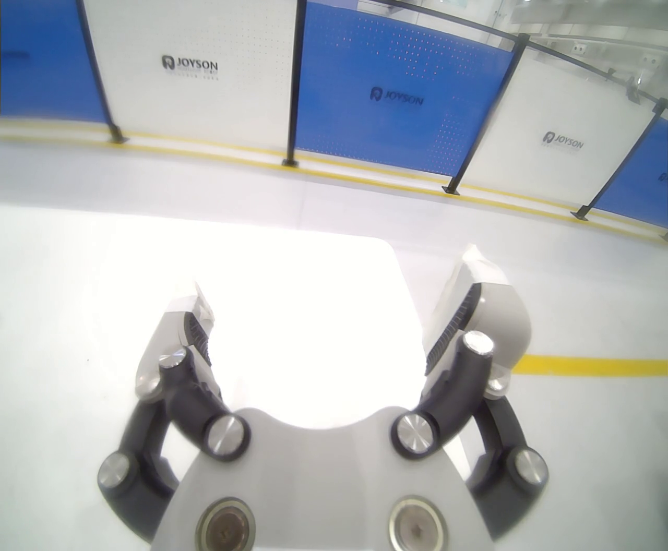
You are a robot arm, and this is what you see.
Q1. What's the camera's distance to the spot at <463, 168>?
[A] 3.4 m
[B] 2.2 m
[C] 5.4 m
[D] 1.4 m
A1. B

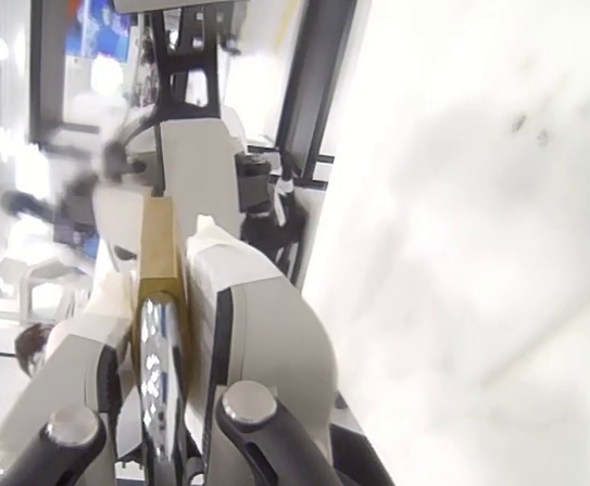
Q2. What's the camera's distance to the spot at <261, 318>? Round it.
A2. 0.1 m

